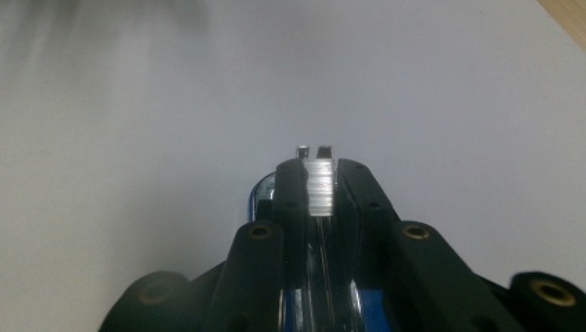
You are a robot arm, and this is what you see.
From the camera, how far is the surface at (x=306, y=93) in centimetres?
19.5cm
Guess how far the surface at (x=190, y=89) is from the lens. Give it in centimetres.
19.4cm
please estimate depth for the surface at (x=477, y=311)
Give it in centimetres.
4.8cm
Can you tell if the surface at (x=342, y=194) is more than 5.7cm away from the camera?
yes
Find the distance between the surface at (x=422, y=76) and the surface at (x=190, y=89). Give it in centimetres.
15.7cm
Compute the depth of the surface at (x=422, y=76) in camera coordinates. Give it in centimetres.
20.6cm
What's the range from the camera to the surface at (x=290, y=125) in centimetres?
18.0cm
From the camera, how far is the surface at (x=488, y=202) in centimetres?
15.6cm
